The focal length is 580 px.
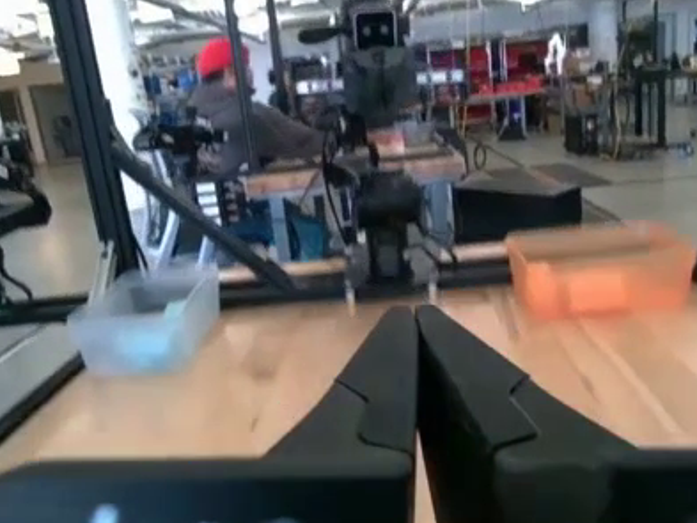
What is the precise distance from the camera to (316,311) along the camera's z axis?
2.451 feet

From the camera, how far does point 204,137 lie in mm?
2079

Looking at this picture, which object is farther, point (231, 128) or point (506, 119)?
point (506, 119)

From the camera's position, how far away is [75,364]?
652 millimetres

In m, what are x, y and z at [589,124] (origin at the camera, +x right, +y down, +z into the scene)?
(2.086, -1.182, 4.851)

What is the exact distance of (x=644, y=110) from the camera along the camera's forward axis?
16.013ft

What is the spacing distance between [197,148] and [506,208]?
4.292ft

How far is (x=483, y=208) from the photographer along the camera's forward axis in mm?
2549

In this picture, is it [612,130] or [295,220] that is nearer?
[295,220]

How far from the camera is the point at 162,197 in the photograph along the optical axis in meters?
0.749

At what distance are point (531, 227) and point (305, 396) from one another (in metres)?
2.054

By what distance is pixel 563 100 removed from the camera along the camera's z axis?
4811mm

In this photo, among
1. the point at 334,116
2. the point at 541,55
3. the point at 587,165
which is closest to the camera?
the point at 334,116

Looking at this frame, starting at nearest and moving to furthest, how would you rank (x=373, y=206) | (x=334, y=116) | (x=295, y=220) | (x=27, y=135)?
(x=334, y=116) → (x=373, y=206) → (x=295, y=220) → (x=27, y=135)

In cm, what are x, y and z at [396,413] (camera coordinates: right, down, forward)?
(0.5, 1.7, 6.5)

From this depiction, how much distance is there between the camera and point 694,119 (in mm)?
4973

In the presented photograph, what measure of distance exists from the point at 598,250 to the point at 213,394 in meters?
0.500

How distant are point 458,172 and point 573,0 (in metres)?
3.513

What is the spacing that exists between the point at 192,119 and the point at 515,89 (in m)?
3.490

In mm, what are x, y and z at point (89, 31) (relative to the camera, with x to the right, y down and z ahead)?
(-328, -292, 718)

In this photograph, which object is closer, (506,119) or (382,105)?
(382,105)

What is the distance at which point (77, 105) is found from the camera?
0.722m

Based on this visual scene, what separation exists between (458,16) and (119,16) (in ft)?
8.394
